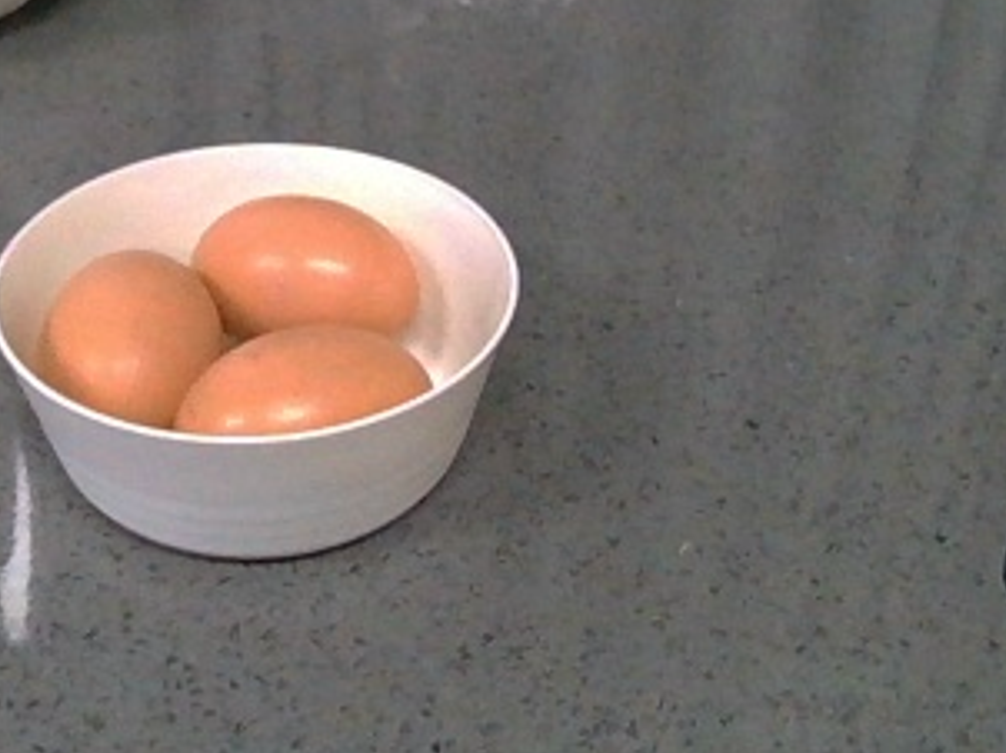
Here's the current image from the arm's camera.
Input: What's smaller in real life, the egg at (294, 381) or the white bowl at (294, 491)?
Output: The egg.
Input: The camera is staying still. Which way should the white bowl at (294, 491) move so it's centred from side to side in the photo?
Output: Right.
